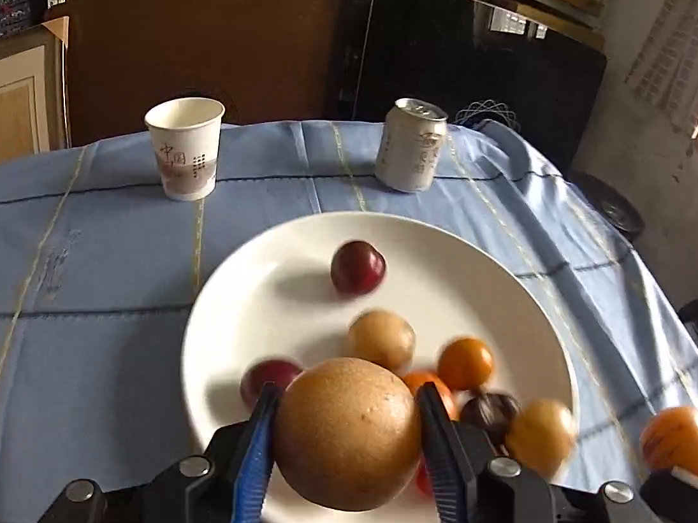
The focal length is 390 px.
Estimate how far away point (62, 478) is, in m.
0.168
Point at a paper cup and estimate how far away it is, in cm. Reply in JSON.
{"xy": [174, 131], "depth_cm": 28.4}
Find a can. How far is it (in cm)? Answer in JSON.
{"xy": [415, 125], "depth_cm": 35.3}
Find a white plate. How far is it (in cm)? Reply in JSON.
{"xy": [270, 300], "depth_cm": 26.8}
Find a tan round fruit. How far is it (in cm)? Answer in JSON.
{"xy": [348, 430], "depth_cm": 9.6}
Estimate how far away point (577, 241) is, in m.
0.414
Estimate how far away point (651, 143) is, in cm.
106.6
